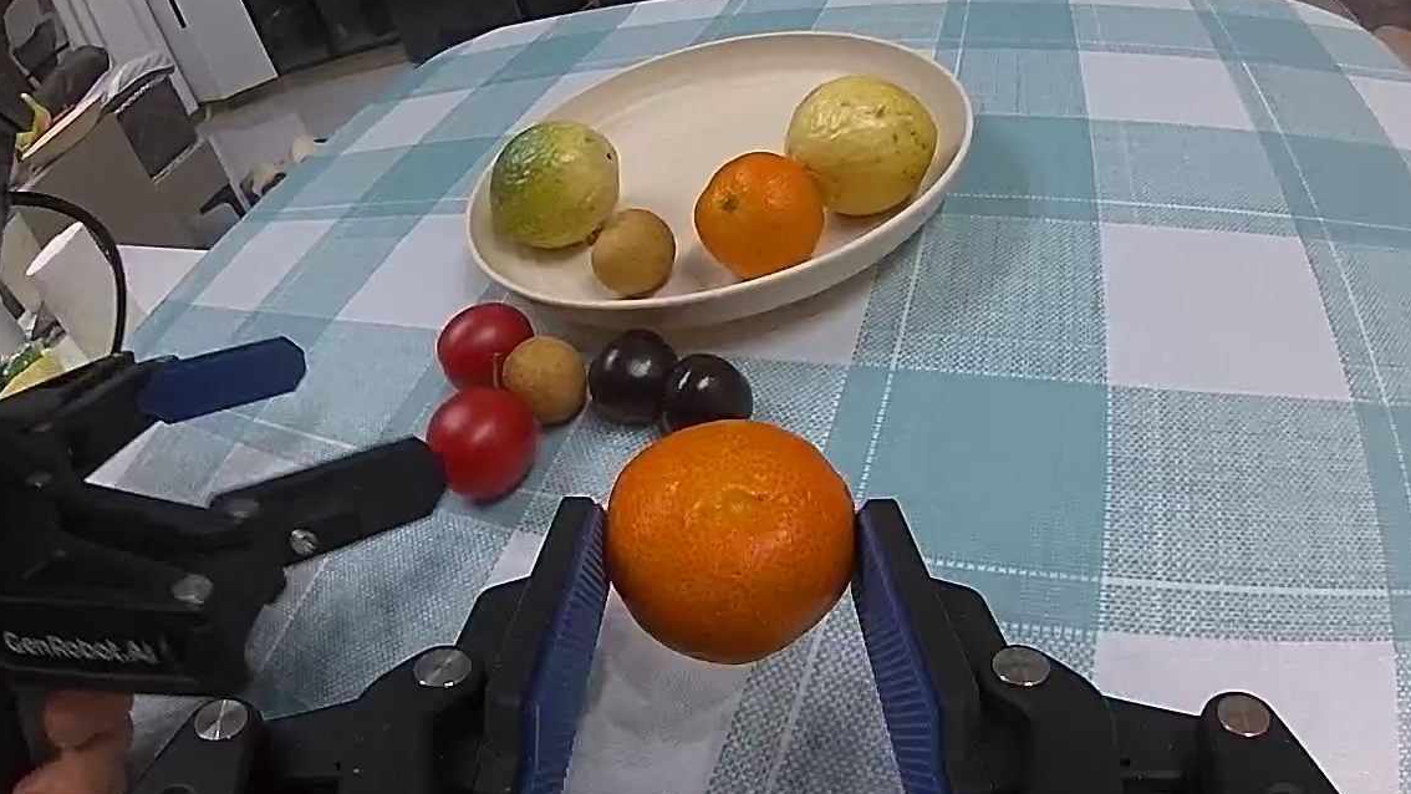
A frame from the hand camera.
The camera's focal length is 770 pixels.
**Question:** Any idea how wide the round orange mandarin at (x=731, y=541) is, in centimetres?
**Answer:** about 3.9 centimetres

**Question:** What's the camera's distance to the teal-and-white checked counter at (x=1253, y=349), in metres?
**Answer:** about 0.176 metres

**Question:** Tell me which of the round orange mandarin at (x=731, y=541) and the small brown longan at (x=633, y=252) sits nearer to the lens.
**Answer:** the round orange mandarin

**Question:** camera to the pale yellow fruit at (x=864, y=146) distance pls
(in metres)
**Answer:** about 0.225 metres

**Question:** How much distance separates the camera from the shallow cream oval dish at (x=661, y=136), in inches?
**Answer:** about 13.2 inches

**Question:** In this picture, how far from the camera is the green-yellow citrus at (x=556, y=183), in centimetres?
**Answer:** about 26.2 centimetres

